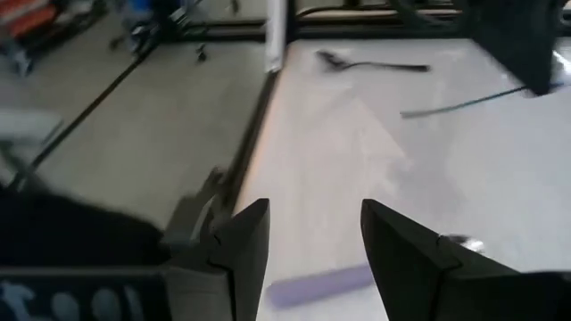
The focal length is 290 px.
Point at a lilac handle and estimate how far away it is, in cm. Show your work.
Position in the image: (292, 292)
Opposite edges: (317, 275), (322, 297)
Size in pixels = √((322 - 317)² + (297 - 275)²) = 23 px
Actual size ≈ 1.6 cm
Distance = focal length · actual size / size in pixels = 290 · 1.6 / 23 = 20.2 cm
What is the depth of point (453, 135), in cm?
32.5
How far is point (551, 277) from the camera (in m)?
0.038
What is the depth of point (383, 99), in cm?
38.5
